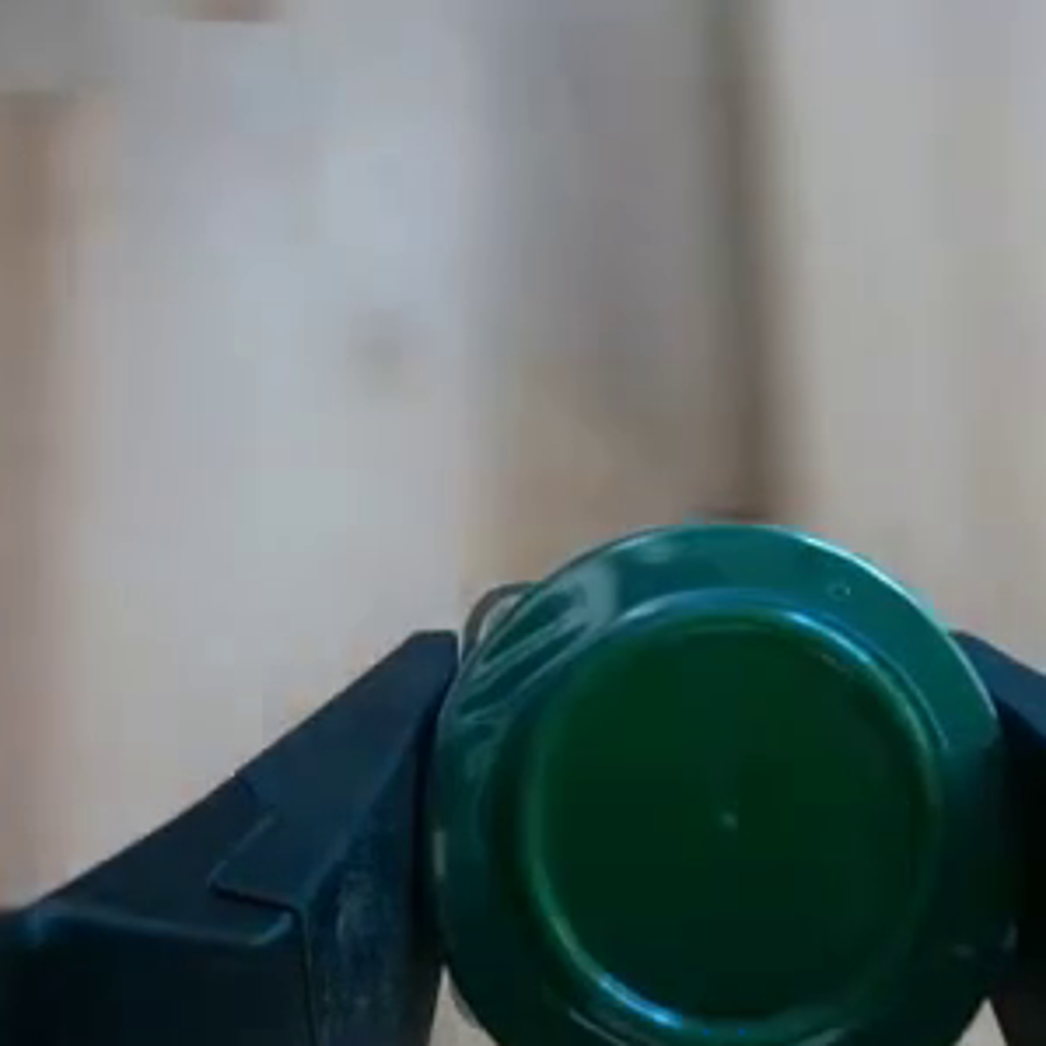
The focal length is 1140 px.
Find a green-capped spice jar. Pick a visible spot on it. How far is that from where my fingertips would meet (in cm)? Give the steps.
Where the fingertips would meet: at (701, 679), depth ≈ 10.9 cm
Green-capped spice jar: at (722, 820), depth ≈ 7.7 cm
Forward = object depth − fingertip depth = 7.7 − 10.9 = -3.2 cm
Right of the fingertips ≈ -0.2 cm
Down from the fingertips ≈ 0.4 cm
Straight-line distance = √(forward² + right² + down²) = √((-3.2)² + (-0.2)² + 0.4²) = 3.2 cm
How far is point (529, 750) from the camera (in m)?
0.08
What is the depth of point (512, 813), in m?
0.08
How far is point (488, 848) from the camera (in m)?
0.08
